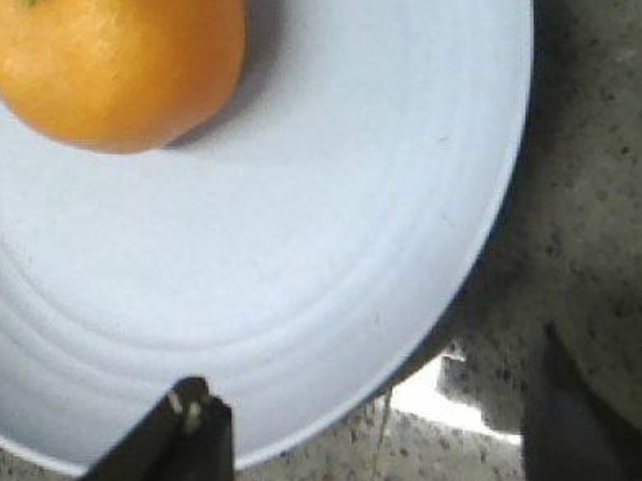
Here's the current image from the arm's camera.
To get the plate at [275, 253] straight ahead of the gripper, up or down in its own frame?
down
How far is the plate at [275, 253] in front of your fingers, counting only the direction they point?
12.1 cm
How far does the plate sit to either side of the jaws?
left by 2.8 cm
